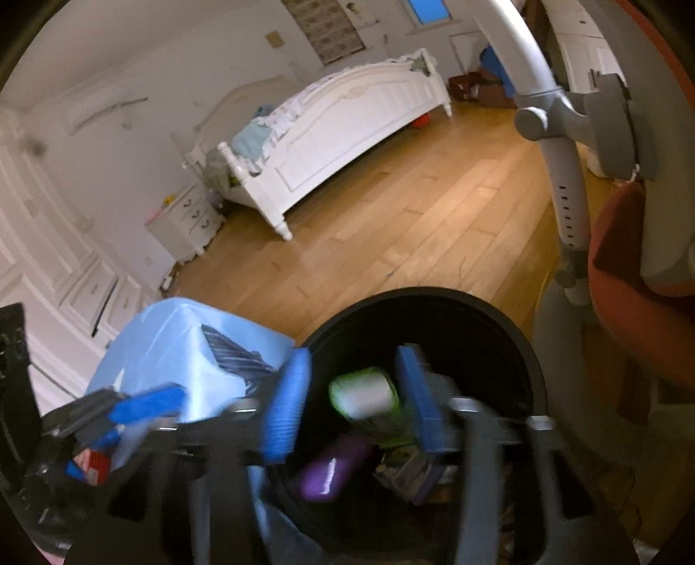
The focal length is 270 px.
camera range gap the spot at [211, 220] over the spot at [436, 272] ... 1.6 meters
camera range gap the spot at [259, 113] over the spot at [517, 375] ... 2.4 meters
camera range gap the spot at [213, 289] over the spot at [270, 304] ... 0.4 meters
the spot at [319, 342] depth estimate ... 0.3 meters
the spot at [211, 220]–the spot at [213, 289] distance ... 1.2 meters
